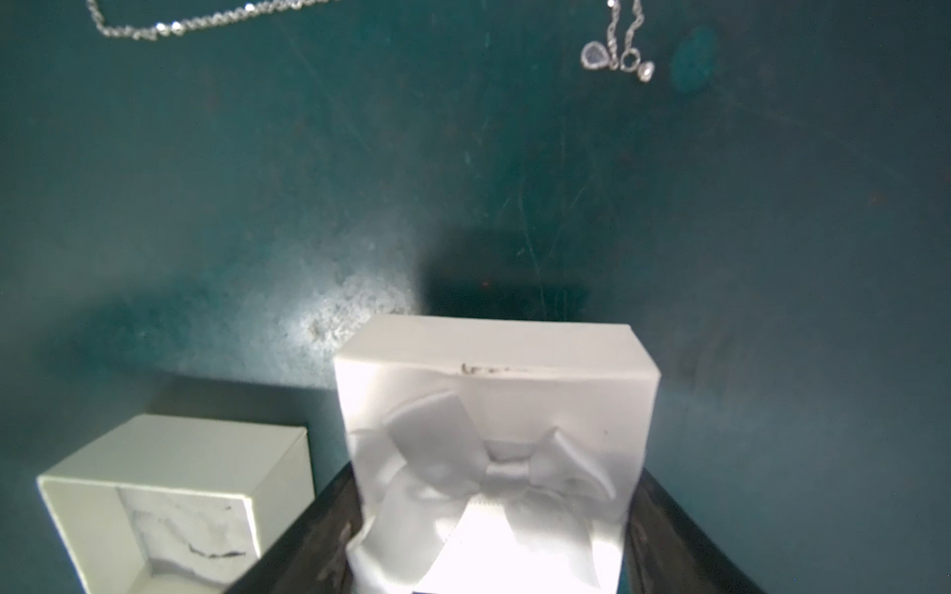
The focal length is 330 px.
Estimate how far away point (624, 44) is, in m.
0.091
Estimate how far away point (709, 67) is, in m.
0.091
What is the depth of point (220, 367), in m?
0.130
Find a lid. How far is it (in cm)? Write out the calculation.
Location: (489, 411)
Edge pixels: (349, 454), (645, 454)
Size in pixels = 645 − 349 = 296 px
Real size ≈ 6.7 cm
Distance from the camera = focal length × real size ÷ size in pixels = 330 × 6.7 ÷ 296 = 7.5 cm
